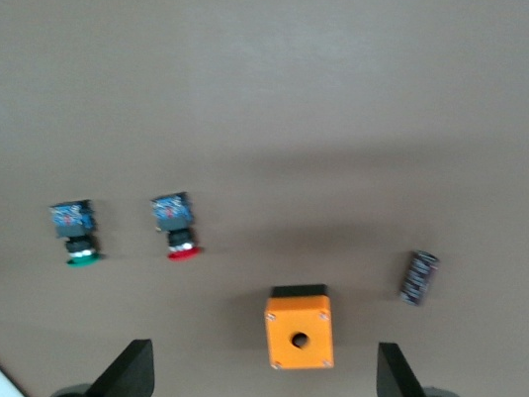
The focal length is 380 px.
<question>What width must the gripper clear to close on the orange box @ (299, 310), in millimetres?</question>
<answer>75 millimetres.</answer>
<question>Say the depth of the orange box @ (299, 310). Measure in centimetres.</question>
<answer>44.1 centimetres.</answer>
